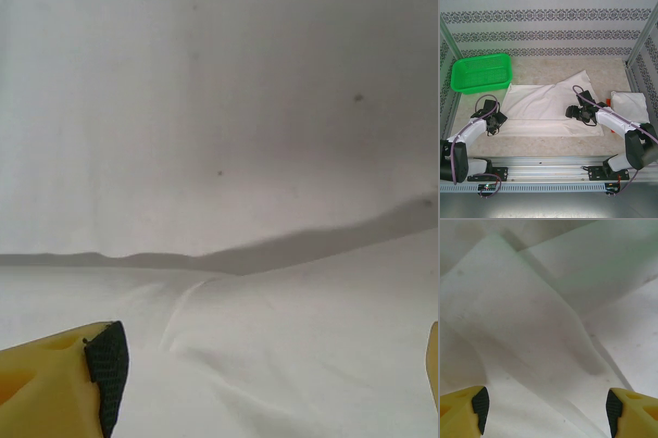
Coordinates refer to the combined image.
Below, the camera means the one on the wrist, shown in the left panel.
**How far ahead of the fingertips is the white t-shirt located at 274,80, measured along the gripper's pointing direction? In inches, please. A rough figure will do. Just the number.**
3

